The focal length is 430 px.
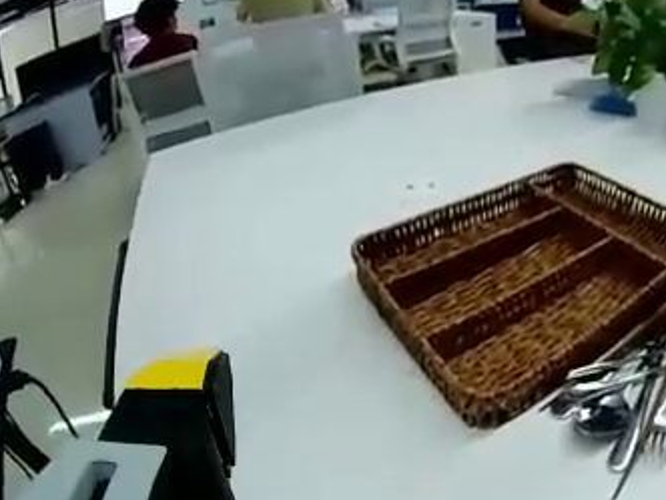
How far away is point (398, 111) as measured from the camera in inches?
38.53

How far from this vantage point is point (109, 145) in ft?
14.038

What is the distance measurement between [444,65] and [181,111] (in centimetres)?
200.6

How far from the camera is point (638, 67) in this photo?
0.609 meters

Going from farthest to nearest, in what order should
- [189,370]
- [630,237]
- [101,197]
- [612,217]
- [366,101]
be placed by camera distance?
1. [101,197]
2. [366,101]
3. [612,217]
4. [630,237]
5. [189,370]

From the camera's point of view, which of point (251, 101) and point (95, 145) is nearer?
point (251, 101)

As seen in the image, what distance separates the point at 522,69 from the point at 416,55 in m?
1.743

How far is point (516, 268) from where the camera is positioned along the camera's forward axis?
44.5cm

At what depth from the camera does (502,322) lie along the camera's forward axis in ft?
1.240

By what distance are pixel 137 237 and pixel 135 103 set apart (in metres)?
1.610

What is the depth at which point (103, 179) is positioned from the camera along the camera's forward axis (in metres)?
3.390

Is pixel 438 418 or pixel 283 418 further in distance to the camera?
pixel 283 418

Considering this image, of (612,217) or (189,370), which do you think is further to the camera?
(612,217)

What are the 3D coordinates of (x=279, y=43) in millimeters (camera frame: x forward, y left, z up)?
(1124, 182, 582)

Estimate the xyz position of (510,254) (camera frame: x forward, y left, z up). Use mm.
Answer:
(459, -204, -8)

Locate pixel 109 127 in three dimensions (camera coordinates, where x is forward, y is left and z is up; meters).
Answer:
(4.231, 2.656, 1.210)

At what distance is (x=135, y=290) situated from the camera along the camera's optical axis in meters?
0.548

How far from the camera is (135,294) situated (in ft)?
1.774

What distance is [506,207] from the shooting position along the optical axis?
0.526 meters

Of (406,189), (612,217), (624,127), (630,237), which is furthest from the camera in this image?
(624,127)

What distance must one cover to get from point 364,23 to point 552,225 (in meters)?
3.115

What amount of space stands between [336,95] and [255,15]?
1381 millimetres

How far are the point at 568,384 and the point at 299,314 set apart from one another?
0.923 feet
